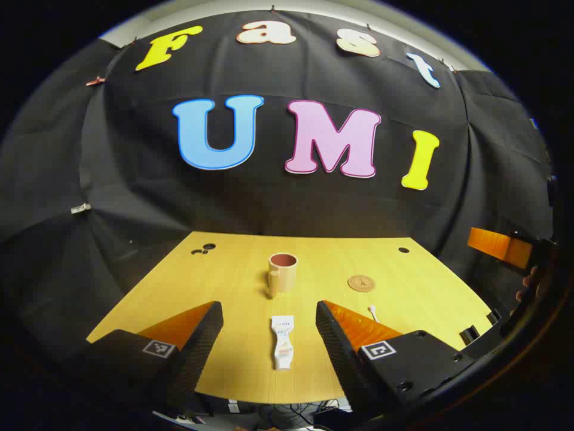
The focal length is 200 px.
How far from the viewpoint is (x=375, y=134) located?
0.621m

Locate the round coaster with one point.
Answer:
[361, 284]

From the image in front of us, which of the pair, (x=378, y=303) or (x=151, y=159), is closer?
(x=378, y=303)

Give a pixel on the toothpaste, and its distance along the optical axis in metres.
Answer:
(282,341), 0.314 metres

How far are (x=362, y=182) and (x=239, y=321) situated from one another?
0.680 meters

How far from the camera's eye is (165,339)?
0.070 metres

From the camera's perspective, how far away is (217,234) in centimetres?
78.3

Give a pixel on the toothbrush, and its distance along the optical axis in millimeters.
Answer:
(372, 310), 417 millimeters

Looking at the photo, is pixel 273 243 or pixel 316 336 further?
pixel 273 243

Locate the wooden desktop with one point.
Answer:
[427, 299]

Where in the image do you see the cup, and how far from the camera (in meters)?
(282, 273), 0.477 meters

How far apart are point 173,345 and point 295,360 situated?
1.125ft

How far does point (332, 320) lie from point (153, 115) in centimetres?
85.0

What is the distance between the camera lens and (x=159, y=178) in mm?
638

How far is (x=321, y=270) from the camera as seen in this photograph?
60.3 centimetres

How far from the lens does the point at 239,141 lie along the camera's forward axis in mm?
611

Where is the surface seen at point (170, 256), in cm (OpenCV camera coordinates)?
(-41.9, 16.7, 58.3)

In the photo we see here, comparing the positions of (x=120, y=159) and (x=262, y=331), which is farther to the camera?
(x=120, y=159)

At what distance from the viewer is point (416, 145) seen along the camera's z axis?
64.0 centimetres

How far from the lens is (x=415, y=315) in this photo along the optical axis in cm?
37.6

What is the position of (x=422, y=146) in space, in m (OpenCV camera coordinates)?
(0.607, -0.345, 0.641)

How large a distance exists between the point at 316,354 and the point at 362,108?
0.854 metres
